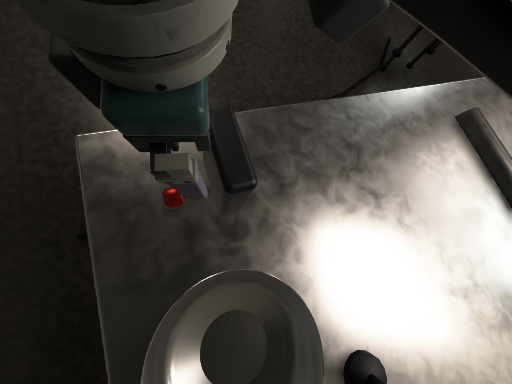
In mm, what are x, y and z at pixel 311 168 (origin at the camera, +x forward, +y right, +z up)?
(634, 166, 70)

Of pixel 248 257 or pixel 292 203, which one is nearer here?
pixel 248 257

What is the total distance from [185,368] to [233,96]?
1735 mm

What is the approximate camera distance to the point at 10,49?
1.448 metres

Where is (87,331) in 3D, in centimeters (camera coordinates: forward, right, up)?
(108.7, -86.7, -71.8)

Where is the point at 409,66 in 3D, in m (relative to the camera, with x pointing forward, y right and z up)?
(2.335, 1.696, 1.387)

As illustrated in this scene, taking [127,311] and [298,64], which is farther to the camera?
[298,64]

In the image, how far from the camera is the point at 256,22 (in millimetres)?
2055

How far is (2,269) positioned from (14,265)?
0.049 meters

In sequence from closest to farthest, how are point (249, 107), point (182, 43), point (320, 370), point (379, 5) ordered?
1. point (182, 43)
2. point (379, 5)
3. point (320, 370)
4. point (249, 107)

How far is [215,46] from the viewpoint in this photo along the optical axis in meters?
0.077

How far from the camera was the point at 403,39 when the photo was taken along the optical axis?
8.243ft

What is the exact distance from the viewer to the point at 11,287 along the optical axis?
1075 millimetres

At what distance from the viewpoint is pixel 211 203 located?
53.7 cm

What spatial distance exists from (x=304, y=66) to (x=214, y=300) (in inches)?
86.09

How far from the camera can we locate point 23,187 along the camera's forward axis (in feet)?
3.997

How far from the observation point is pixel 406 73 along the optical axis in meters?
2.325

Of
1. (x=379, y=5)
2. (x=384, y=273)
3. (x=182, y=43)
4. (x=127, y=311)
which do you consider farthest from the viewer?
(x=384, y=273)

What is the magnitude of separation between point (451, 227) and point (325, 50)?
7.020 feet

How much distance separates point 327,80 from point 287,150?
1780mm

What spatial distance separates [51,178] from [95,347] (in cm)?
98.0

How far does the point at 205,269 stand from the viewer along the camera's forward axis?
0.487 meters

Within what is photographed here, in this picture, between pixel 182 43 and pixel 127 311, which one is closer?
pixel 182 43
